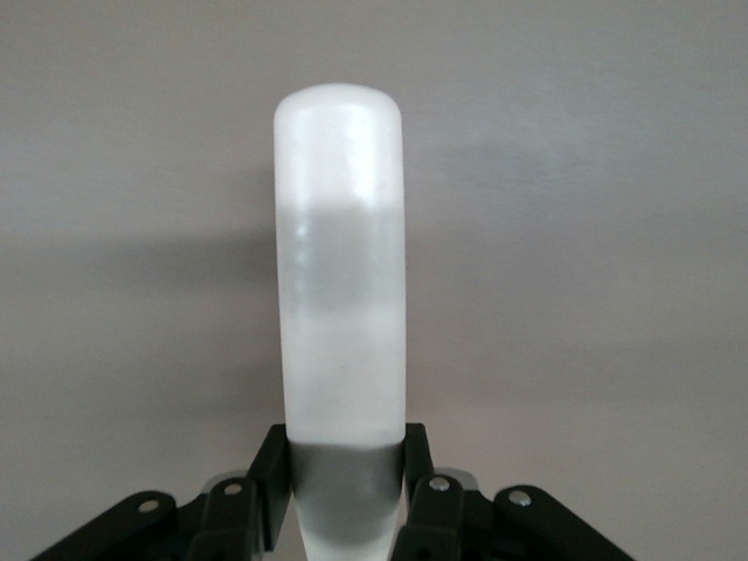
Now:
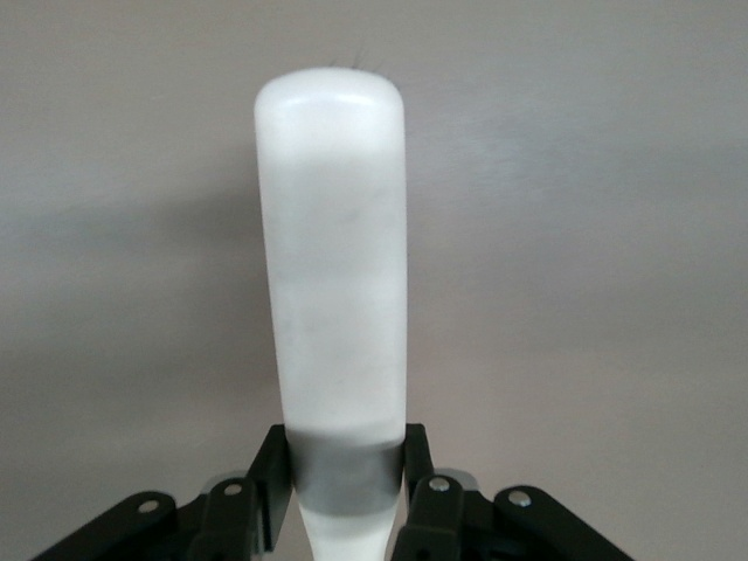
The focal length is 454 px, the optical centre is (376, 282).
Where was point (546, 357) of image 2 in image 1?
[495, 198]
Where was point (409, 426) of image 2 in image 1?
on the gripper
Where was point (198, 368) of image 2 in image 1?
[85, 194]
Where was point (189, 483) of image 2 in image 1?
[75, 337]
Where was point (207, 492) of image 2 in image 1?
on the gripper
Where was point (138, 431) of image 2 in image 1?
[18, 270]
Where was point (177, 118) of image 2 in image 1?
out of view
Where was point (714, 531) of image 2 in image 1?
[706, 442]
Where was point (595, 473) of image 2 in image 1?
[557, 357]
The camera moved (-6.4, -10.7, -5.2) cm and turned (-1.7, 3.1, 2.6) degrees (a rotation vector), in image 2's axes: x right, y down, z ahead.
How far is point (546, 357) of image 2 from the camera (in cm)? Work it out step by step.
Same point in image 1: (495, 198)
Lens distortion: small
Without the rotation = (495, 198) rotated by (1.7, -3.1, -2.6) degrees = (466, 180)
Shift in y = 180 - 357 = -177 px
Pixels from centre = 180 - 282 = -102 px
Depth = (focal length * move down - pixels from centre * move ahead) / shift = (454 * (-10.7) - (-102) * (-5.2)) / (-177) = (-4857.8 - 530.4) / (-177) = -5388.2 / (-177) = 30.4 cm
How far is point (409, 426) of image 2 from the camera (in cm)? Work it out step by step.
Same point in image 1: it moves with the camera, so can't triangulate
Depth: about 15.5 cm
